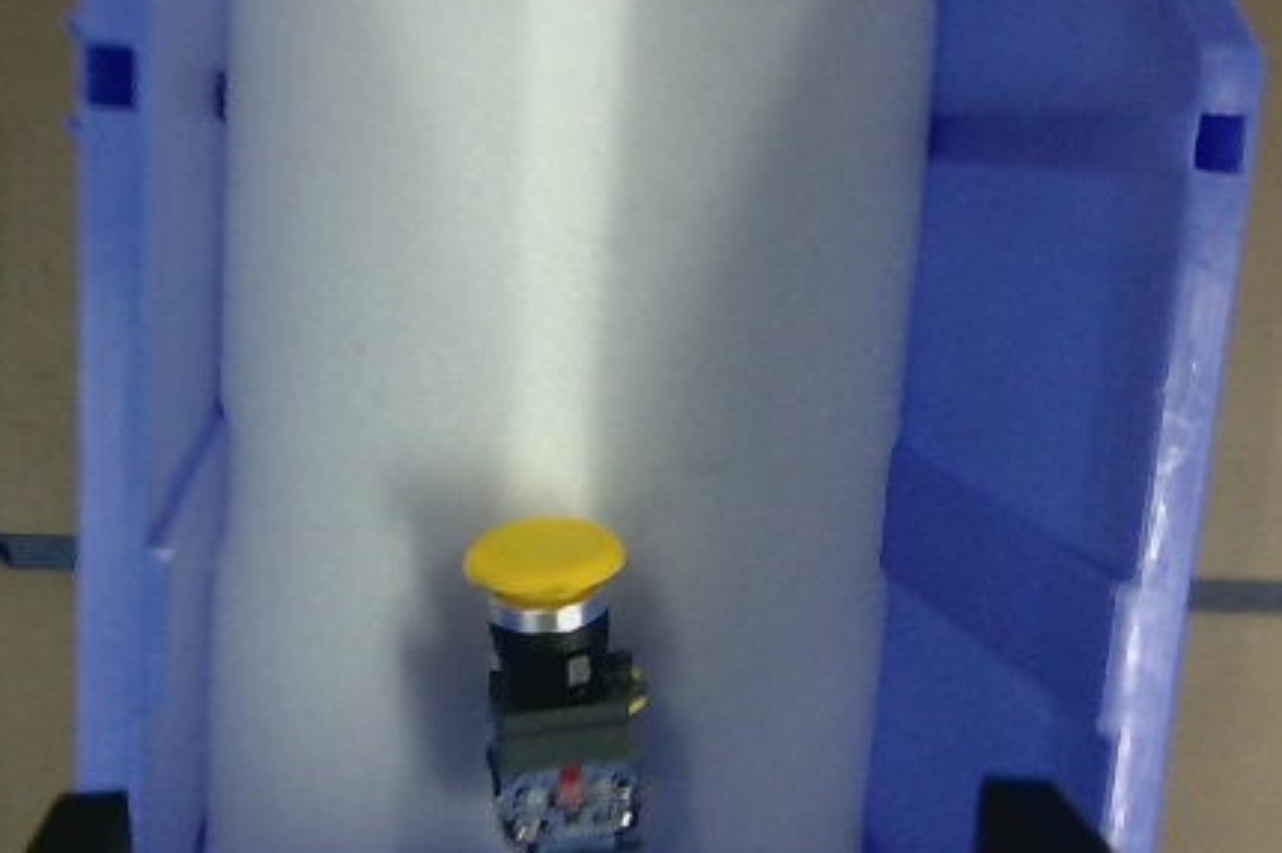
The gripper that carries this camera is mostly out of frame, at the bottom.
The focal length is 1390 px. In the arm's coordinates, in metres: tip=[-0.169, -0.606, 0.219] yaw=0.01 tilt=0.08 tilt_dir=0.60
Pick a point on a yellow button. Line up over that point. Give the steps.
Yellow button: pixel (535, 562)
Going straight down, the gripper lands at: (444, 493)
Gap right in the image ~ 0.021 m
Gap up in the image ~ -0.014 m
Image right, in the arm's axes = (cos(yaw), sin(yaw)) = (cos(0.01), sin(0.01)) = (1.000, 0.010)
Image up, in the arm's axes = (-sin(yaw), cos(yaw)) = (-0.010, 1.000)
Move = gap right * image right + gap up * image up = 0.021 * (1.000, 0.010) + (-0.014) * (-0.010, 1.000) = (0.021, -0.014) m
New position = tip + move = (-0.169, -0.606) + (0.021, -0.014) = (-0.148, -0.620) m
Distance to move = sqrt(0.021**2 + (-0.014)**2) = 0.025 m
Lined up to begin with (within 0.02 m)? 0.025 >= 0.02, so no
